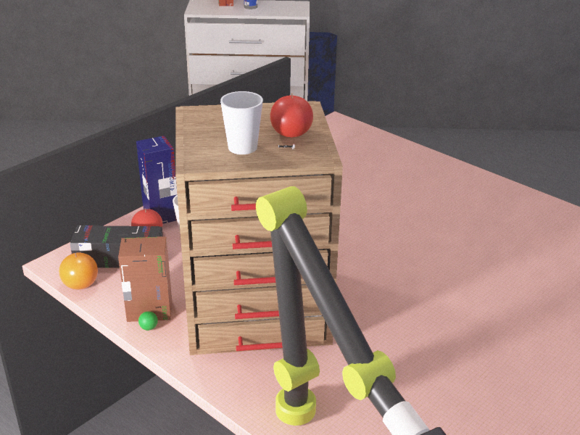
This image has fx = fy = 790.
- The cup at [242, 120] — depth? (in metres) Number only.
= 1.38
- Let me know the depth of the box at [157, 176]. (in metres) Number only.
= 1.91
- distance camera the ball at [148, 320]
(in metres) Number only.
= 1.63
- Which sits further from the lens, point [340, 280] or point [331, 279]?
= point [340, 280]
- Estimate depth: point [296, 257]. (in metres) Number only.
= 1.25
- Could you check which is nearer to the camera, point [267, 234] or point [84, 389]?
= point [267, 234]
